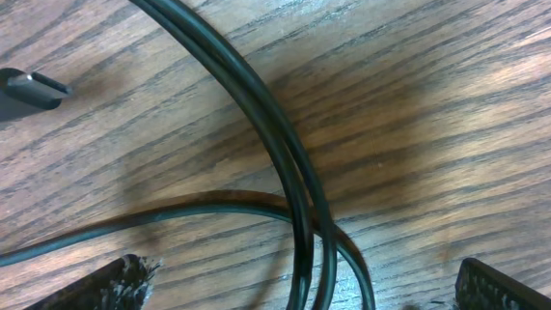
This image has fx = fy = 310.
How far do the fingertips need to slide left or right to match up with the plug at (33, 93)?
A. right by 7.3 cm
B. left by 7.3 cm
B
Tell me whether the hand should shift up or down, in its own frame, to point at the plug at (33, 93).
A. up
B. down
A
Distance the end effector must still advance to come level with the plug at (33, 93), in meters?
0.011 m
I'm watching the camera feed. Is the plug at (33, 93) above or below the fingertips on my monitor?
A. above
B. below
A
